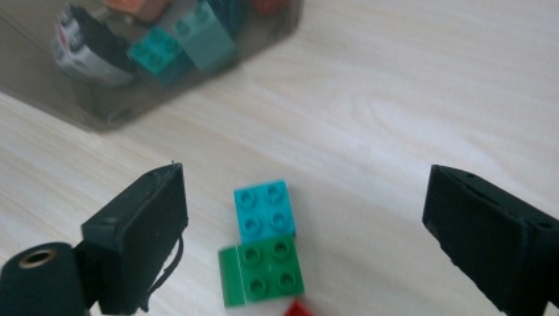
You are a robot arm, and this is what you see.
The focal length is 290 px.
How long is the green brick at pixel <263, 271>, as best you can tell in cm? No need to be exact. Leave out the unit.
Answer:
4
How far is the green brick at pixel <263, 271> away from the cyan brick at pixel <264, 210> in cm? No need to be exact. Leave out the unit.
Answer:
3
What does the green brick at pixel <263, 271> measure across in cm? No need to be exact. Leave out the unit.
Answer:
3
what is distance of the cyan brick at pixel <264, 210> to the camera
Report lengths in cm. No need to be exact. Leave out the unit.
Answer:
17
